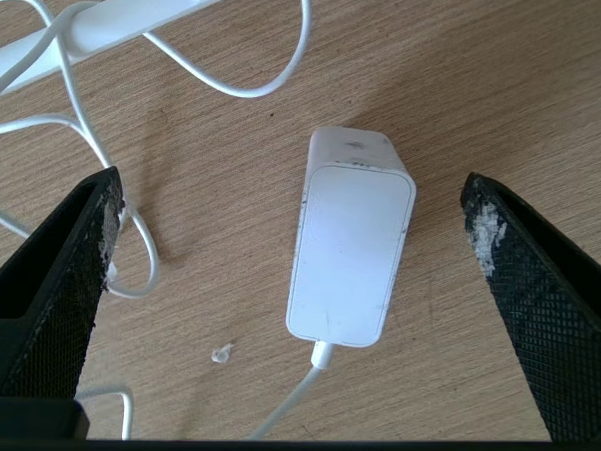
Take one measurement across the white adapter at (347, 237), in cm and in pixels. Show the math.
Physical size ≈ 2.7 cm
Opposite edges: (298, 230), (403, 245)
Size in pixels = √((403 − 298)² + (245 − 230)²) = 106 px
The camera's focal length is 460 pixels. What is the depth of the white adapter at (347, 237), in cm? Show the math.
Distance from the camera = focal length × physical size ÷ size in pixels = 460 × 2.7 ÷ 106 = 11.7 cm
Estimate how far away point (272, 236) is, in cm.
17.0
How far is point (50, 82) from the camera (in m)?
0.176
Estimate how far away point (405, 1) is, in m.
0.159
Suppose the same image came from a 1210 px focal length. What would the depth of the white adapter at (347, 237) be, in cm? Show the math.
Distance from the camera = focal length × physical size ÷ size in pixels = 1210 × 2.7 ÷ 106 = 30.8 cm
